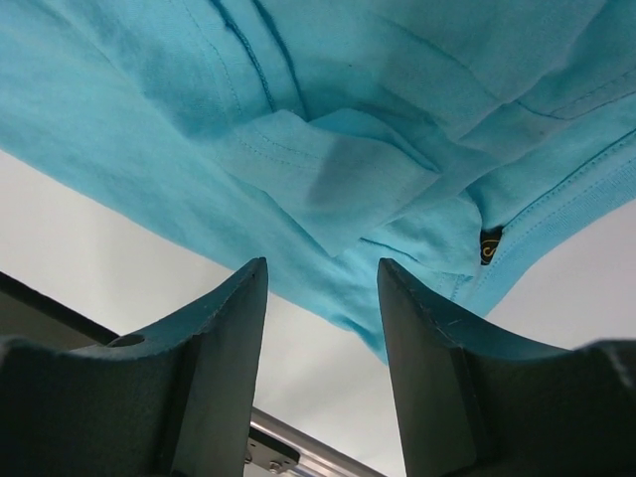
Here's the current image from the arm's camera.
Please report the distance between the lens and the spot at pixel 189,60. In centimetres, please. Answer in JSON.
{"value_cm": 15.1}
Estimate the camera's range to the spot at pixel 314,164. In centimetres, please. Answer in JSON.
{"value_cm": 15.6}
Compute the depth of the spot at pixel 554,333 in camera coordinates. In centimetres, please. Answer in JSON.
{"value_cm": 19.7}
